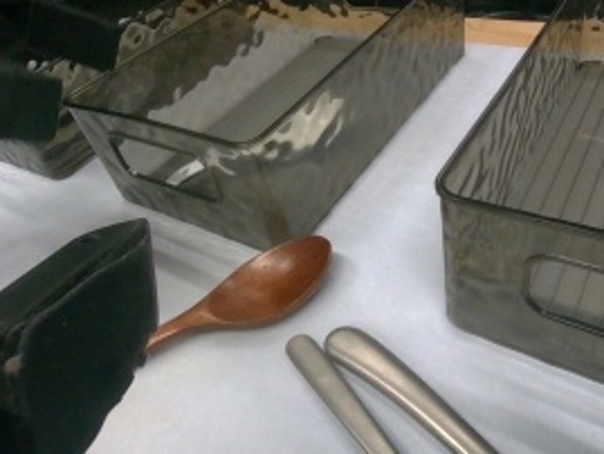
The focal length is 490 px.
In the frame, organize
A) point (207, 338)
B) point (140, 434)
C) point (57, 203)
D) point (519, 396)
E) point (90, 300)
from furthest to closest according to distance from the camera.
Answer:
point (57, 203)
point (207, 338)
point (140, 434)
point (519, 396)
point (90, 300)

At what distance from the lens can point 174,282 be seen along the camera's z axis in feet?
0.899

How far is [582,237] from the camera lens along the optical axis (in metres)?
0.137

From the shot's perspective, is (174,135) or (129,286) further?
(174,135)

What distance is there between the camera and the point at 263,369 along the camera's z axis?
0.220 metres

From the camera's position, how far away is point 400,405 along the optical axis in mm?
190

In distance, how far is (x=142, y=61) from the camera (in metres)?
0.332

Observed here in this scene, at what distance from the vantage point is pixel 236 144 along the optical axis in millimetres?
218

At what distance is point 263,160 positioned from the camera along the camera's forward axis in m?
0.225

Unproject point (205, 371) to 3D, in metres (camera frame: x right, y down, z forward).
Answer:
(-0.043, 0.065, 0.227)

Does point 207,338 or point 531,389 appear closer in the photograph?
point 531,389

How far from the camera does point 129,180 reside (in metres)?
0.314

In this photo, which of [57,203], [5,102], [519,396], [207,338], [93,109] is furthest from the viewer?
[57,203]

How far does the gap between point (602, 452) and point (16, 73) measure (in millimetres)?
227

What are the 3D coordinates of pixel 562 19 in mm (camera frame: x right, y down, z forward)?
(146, -116, 257)

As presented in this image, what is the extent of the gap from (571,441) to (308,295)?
0.121 meters

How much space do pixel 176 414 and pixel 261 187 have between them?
0.106 meters

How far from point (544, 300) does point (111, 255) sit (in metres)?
0.188

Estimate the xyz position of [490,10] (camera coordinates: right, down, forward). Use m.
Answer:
(0.722, -0.830, 1.781)

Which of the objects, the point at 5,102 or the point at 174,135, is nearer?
the point at 5,102

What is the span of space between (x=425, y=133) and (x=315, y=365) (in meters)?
0.183

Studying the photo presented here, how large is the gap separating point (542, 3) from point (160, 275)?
1.831 metres

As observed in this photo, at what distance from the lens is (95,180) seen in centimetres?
37.3
